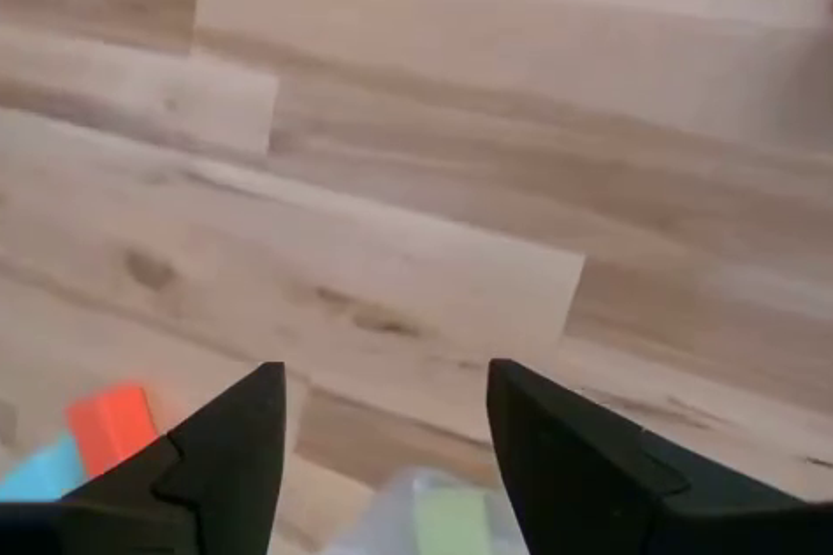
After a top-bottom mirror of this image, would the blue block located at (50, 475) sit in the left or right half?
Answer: left
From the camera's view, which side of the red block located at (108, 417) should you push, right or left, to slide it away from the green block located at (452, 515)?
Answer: right
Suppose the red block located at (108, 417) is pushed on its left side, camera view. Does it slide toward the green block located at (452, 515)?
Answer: yes
